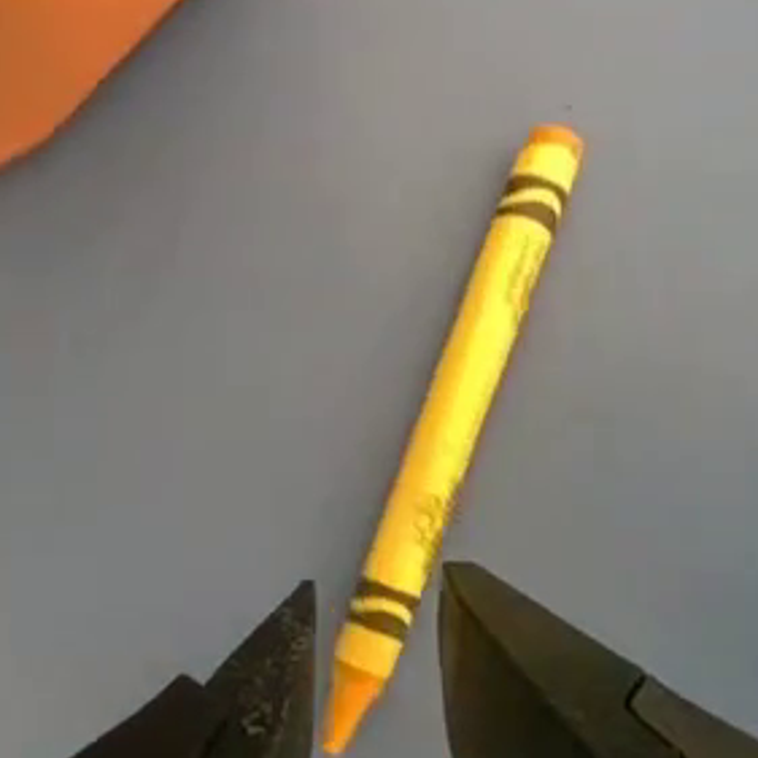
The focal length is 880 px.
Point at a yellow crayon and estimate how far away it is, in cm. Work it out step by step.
Pixel: (454, 443)
Endpoints: (328, 754), (561, 127)
Apparent size = sqrt((561 - 328)^2 + (754 - 127)^2) = 669 px
True size: about 10.0 cm
Distance = focal length * true size / apparent size = 880 * 10.0 / 669 = 13.2 cm
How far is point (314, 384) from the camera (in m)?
0.134
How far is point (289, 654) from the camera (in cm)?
7.9
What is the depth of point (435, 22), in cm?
13.8
